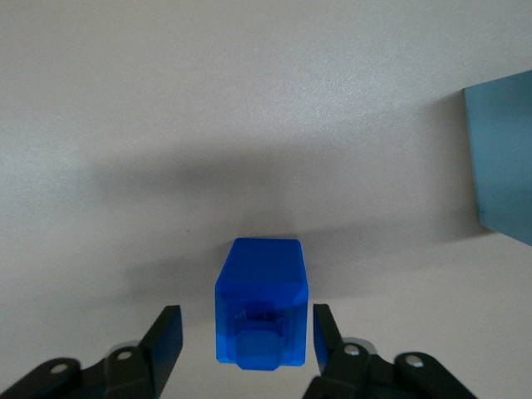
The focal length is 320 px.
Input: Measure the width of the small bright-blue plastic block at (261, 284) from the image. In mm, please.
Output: 44 mm
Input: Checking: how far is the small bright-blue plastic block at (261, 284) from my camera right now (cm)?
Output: 15.2 cm
